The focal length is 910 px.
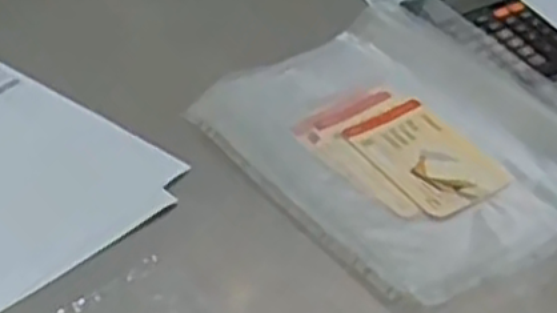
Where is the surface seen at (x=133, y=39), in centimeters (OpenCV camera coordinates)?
(-19.9, -16.2, 125.6)

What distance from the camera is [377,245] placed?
2.239 ft

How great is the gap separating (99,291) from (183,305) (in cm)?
6.3

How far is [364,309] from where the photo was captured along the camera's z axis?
0.636m

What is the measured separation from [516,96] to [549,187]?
0.110 meters

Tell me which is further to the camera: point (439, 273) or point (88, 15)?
point (88, 15)

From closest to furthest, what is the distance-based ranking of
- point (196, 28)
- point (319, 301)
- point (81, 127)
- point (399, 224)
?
point (319, 301) < point (399, 224) < point (81, 127) < point (196, 28)

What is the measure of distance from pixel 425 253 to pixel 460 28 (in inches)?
11.05

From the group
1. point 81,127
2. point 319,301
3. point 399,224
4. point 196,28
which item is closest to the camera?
point 319,301

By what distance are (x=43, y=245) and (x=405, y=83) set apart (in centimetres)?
35.7

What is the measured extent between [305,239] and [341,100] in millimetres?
168

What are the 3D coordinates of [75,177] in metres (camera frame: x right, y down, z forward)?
(-0.169, 0.018, 0.762)

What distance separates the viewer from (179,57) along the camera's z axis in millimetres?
1240

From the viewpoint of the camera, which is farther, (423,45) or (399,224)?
(423,45)

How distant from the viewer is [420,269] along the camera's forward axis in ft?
2.174

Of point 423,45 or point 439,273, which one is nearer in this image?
point 439,273

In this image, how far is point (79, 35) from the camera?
49.96 inches

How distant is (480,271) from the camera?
66.2 cm

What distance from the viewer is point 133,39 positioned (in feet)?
4.120

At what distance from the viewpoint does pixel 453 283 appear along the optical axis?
2.143ft

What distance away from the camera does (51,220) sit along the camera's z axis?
725mm

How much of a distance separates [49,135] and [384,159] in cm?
29.2

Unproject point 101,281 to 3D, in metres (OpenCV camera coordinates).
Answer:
(-0.129, 0.091, 0.667)
